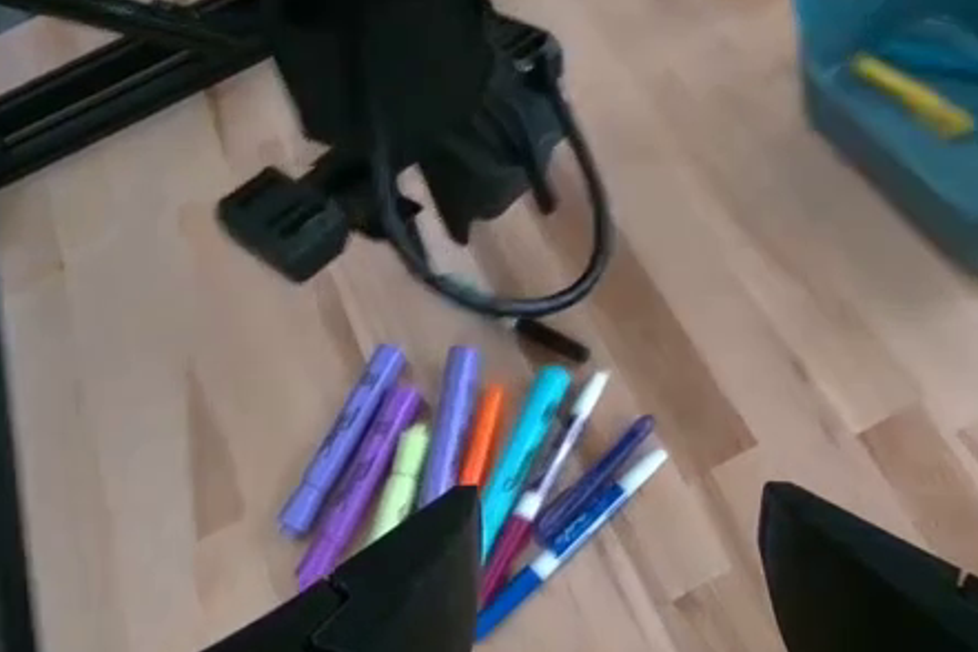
If only the orange marker at pixel (486, 422) can be moved, which way, right or left, should it go in the camera image to line up with the gripper?
right
If a cursor that belongs on the orange marker at pixel (486, 422) sat on the yellow marker at pixel (934, 109) instead, which way would it be off, left or right?
right
To make more packing room between the gripper and the yellow marker at pixel (934, 109), which direction should the yellow marker at pixel (934, 109) be pushed, as seen from the camera, left or right?
right
After applying np.flipud to the image, which would appear higher, the yellow marker at pixel (934, 109) or the orange marker at pixel (486, 422)?
the orange marker
